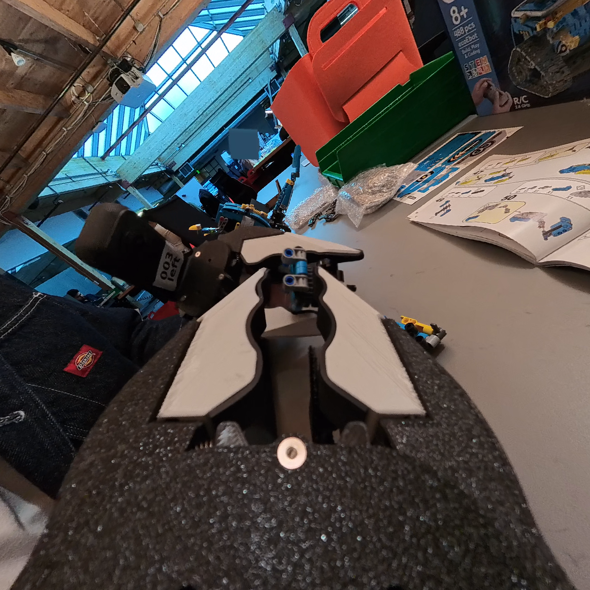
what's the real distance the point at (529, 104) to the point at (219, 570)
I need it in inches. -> 22 inches
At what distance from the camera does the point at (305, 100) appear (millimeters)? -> 619 millimeters
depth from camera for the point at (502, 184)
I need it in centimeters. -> 26 centimeters
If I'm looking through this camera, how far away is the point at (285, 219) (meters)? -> 0.69 meters
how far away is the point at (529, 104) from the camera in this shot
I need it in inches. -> 14 inches
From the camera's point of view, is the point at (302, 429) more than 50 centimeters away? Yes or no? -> no
